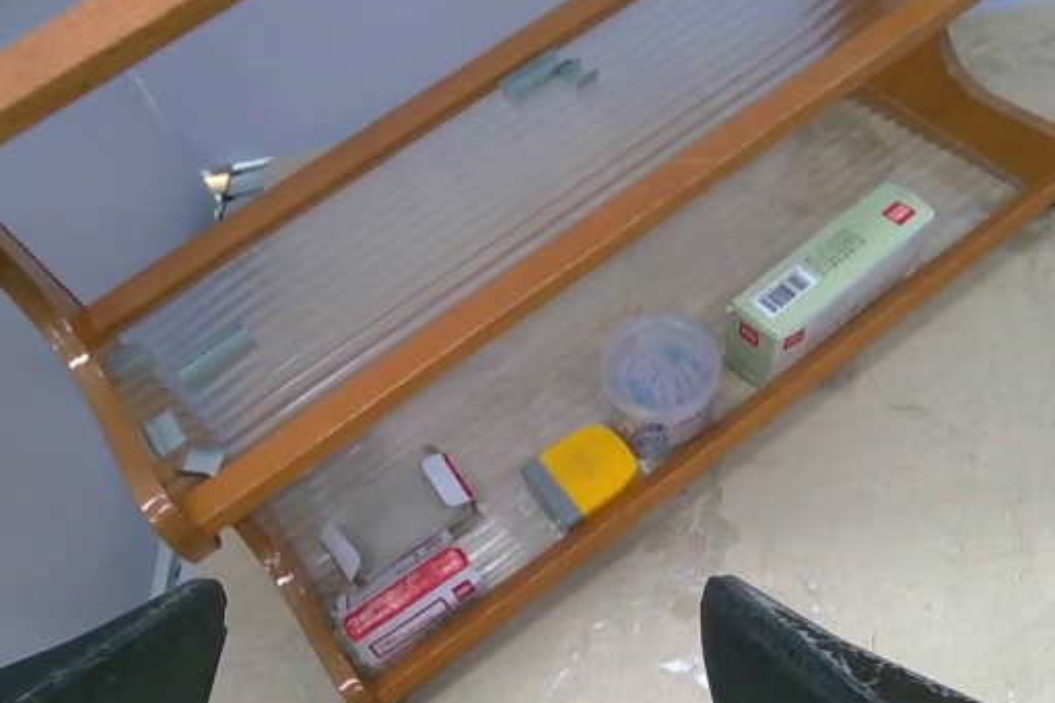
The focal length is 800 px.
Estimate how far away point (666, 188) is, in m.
0.319
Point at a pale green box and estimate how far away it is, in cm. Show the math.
Position in the image: (794, 308)
Edge pixels: (801, 248), (852, 315)
Apparent size = √((852 − 801)² + (315 − 248)²) = 84 px
Actual size ≈ 4.5 cm
Depth = focal length × actual size / apparent size = 800 × 4.5 / 84 = 42.9 cm
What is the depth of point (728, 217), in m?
0.512
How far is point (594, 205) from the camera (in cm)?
33.0
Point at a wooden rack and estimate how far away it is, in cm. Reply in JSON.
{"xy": [821, 60], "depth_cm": 33.7}
